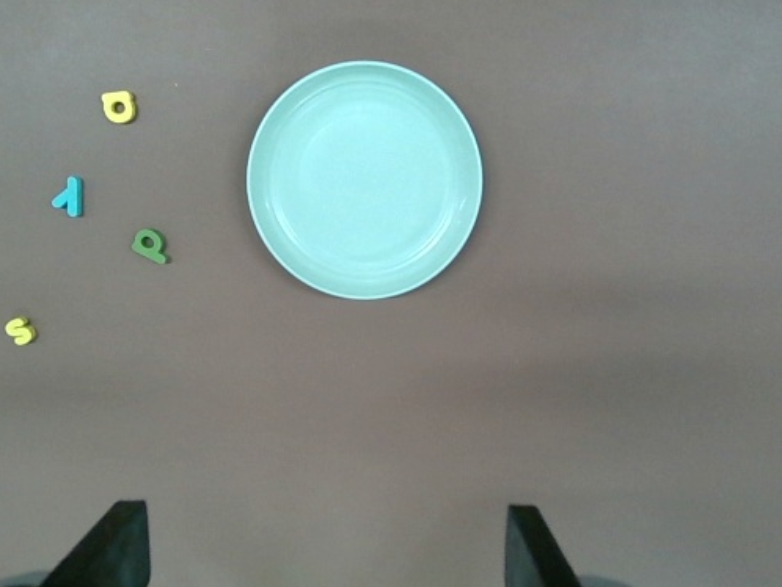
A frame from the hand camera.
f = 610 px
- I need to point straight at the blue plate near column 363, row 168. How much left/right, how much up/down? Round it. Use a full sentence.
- The gripper is lined up with the blue plate near column 363, row 168 once it moves 0in to the right and 5in up.
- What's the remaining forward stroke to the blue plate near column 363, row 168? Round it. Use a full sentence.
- Moving straight along its axis, the tool tip reaches the level of the blue plate near column 363, row 168 after 15in.
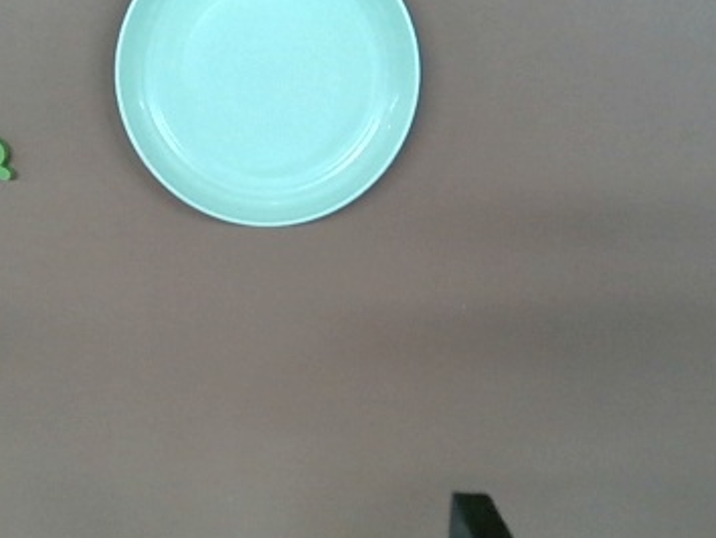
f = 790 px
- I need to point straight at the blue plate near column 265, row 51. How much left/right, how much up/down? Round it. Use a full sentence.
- The gripper is lined up with the blue plate near column 265, row 51 once it moves 0in to the right and 5in up.
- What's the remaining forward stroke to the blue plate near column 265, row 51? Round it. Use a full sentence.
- Moving straight along its axis, the tool tip reaches the level of the blue plate near column 265, row 51 after 15in.
